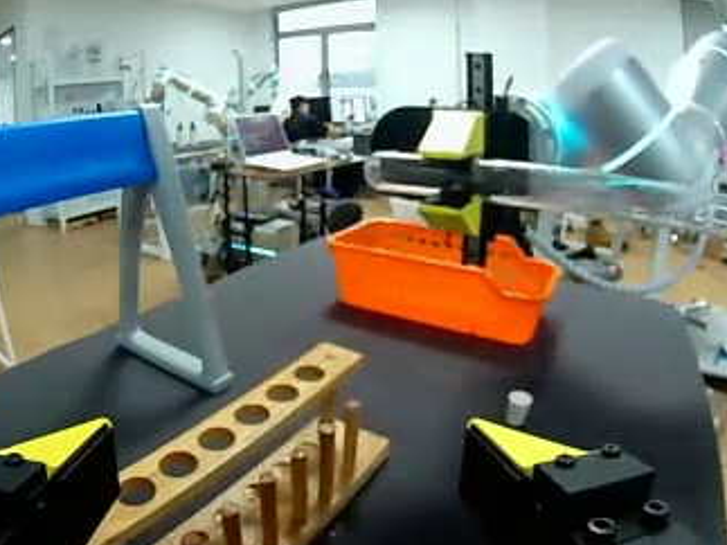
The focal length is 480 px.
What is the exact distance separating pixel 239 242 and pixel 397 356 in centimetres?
245.2

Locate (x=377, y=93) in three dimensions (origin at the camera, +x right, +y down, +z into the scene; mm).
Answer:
(211, -2180, 5590)

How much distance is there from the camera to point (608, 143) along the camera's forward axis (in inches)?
15.47

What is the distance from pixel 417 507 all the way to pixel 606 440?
197 mm

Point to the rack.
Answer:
[239, 512]

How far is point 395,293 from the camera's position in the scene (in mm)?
606

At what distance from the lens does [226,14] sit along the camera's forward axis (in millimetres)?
5389

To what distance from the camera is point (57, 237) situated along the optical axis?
3.59m

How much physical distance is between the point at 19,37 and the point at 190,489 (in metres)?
5.12

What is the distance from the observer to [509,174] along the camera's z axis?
21.6cm

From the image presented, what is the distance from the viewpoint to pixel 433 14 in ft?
16.37

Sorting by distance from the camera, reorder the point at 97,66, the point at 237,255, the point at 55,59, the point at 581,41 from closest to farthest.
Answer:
the point at 237,255 → the point at 55,59 → the point at 97,66 → the point at 581,41

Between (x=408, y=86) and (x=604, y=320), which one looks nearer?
(x=604, y=320)

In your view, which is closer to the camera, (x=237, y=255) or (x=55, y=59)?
(x=237, y=255)

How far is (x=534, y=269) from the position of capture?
2.086 ft

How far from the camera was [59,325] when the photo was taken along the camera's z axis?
2120 mm

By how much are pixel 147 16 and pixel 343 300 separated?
5.25 metres

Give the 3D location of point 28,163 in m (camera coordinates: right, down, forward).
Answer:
(-0.245, -0.081, 0.284)
